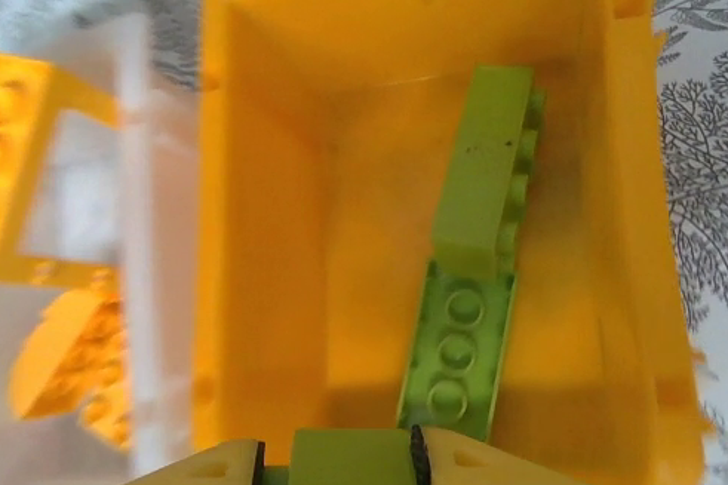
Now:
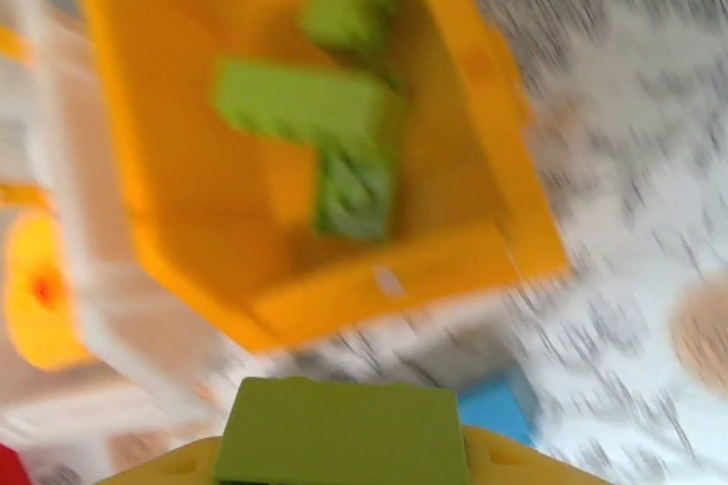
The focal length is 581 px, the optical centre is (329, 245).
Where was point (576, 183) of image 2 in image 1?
hidden
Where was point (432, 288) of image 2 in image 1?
out of view
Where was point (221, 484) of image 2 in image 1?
on the gripper
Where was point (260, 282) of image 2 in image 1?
hidden
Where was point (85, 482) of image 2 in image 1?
out of view
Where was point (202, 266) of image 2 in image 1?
hidden
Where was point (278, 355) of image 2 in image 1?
out of view
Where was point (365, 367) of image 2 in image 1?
out of view
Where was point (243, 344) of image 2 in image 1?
out of view
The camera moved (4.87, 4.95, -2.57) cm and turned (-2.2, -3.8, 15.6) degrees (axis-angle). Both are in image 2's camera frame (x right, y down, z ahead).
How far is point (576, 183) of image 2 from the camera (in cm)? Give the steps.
Same point in image 1: hidden, so can't triangulate
Estimated depth ≈ 20.2 cm
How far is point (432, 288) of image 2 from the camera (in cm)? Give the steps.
Same point in image 1: out of view, so can't triangulate
Estimated depth ≈ 18.9 cm
